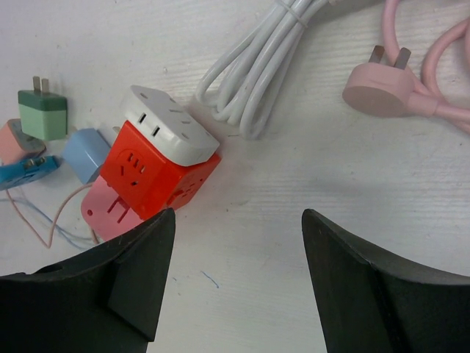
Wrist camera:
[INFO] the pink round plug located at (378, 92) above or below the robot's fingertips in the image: above
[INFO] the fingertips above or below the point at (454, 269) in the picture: above
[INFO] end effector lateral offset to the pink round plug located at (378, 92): 7.6cm right
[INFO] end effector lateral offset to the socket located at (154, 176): 5.9cm left
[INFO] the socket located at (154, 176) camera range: 20.3cm
